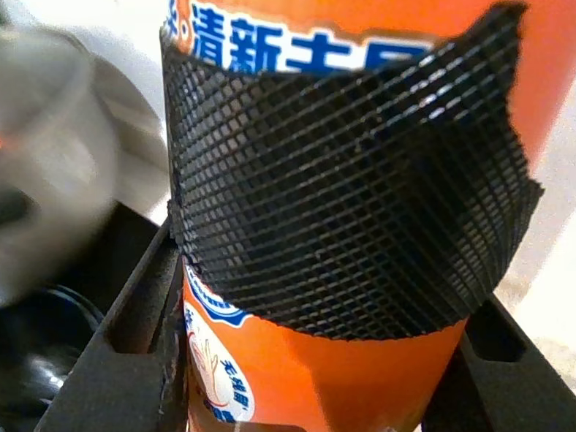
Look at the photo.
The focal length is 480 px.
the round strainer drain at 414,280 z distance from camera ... round strainer drain not found
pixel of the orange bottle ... 441,4
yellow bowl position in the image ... not visible
